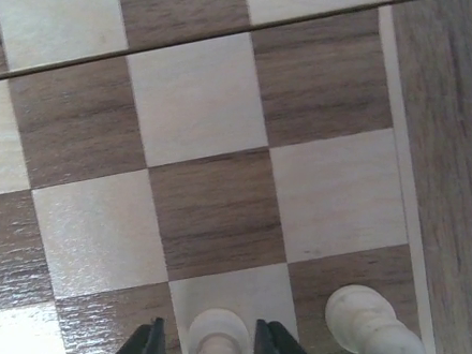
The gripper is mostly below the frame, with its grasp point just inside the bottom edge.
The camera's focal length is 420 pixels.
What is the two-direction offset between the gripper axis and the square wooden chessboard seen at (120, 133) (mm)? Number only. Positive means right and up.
(-23, 40)
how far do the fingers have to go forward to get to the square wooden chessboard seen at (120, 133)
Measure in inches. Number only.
1.2
